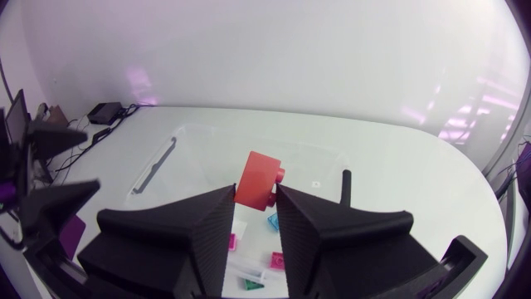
- the red duplo brick grasp width (m): 0.020
- the red duplo brick depth (m): 0.111
- object length the red duplo brick (m): 0.033
